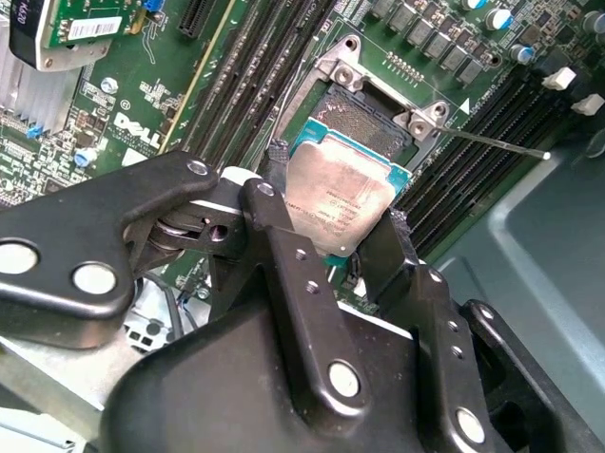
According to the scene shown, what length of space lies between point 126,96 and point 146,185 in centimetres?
13.7

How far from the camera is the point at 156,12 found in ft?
0.571

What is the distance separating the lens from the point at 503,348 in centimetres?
10.1

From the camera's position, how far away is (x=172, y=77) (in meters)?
0.189

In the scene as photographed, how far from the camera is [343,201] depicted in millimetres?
142

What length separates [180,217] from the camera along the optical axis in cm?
9.7

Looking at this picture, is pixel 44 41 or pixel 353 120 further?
pixel 353 120

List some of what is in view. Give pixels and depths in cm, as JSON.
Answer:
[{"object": "thin lever", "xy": [494, 142], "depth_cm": 14.8}]

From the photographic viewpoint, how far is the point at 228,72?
0.598 ft

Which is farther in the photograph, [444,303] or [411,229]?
[411,229]

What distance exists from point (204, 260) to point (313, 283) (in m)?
0.182

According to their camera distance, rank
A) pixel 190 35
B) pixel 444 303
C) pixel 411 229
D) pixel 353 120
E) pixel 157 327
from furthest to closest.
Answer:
pixel 157 327, pixel 411 229, pixel 353 120, pixel 190 35, pixel 444 303

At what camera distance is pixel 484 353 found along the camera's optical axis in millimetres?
105

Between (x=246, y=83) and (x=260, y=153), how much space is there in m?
0.038

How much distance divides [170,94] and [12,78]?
0.246ft

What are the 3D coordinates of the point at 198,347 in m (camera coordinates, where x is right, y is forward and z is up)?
(-0.016, 0.060, -0.019)

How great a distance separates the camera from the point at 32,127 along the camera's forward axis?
0.198 meters

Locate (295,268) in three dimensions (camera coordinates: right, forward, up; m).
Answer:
(-0.001, 0.079, -0.009)
